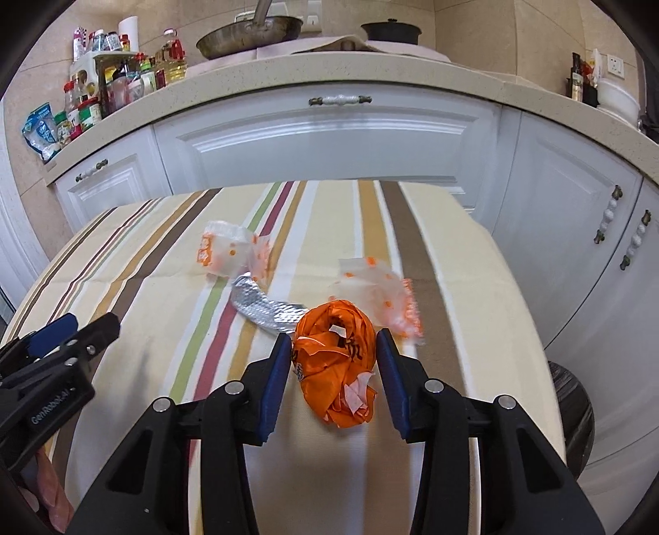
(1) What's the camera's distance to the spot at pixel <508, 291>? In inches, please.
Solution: 7.2
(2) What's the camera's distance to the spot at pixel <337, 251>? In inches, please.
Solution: 9.1
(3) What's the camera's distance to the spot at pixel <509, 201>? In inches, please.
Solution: 20.3
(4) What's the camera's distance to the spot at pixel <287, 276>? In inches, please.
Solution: 8.3
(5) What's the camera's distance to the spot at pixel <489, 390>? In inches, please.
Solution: 4.9
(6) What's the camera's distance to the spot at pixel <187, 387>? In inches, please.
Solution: 5.3
